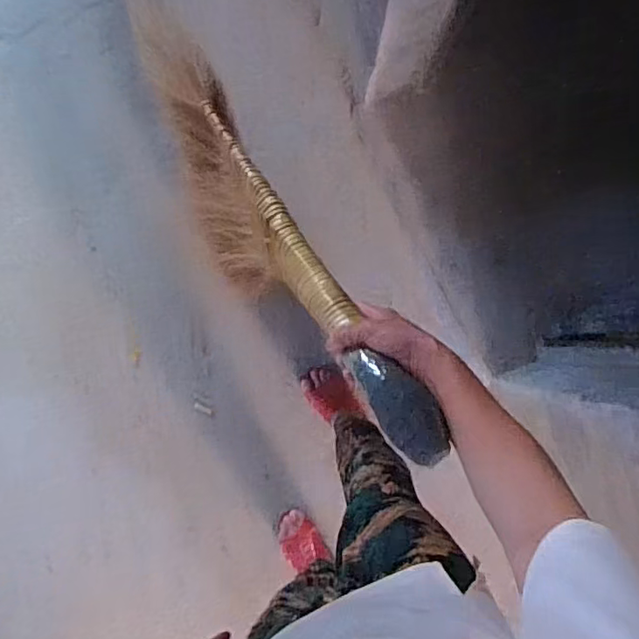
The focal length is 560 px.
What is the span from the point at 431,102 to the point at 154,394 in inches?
32.96

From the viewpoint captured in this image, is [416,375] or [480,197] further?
[480,197]

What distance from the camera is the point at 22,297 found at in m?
1.301

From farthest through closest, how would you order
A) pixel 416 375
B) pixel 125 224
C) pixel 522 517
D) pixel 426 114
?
pixel 125 224 → pixel 426 114 → pixel 416 375 → pixel 522 517

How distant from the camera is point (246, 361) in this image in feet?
4.037

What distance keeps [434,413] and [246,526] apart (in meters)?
0.829

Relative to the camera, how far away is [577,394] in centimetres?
82.9

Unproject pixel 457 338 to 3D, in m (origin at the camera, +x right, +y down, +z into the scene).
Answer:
(0.309, 0.043, 1.234)

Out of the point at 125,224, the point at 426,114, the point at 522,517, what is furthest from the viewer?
the point at 125,224

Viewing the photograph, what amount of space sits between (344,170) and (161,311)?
0.503 metres

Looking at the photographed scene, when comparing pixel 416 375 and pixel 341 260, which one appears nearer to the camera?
pixel 416 375

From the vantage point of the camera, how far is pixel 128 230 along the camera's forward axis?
1.264 meters

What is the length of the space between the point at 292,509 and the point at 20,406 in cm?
67.2

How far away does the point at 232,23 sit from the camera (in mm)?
1303

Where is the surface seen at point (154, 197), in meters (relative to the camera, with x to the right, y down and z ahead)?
(-0.349, -0.260, 1.231)

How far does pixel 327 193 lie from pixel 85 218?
21.38 inches

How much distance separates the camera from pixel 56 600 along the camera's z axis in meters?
1.240

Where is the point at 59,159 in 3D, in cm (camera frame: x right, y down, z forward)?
(-58.0, -35.8, 131.7)

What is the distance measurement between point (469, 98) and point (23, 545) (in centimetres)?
132.1

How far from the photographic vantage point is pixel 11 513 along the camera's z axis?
4.260 feet

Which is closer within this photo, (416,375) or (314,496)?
(416,375)

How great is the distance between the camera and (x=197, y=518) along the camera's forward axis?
1.248 m

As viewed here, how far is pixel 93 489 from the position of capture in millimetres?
1243
